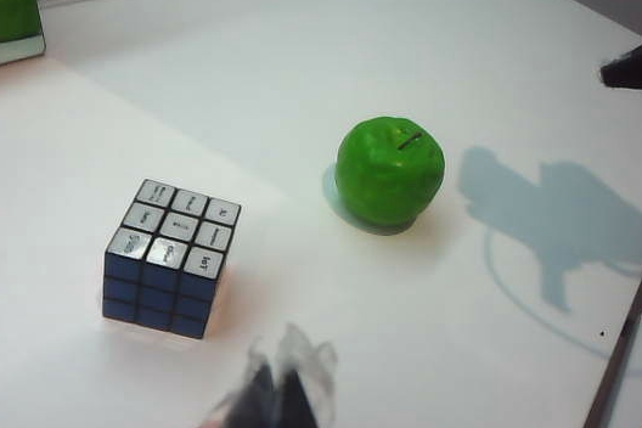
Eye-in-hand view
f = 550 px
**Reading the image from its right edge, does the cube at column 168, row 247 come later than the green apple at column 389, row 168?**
yes

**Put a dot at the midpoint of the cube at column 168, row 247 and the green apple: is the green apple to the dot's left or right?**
right

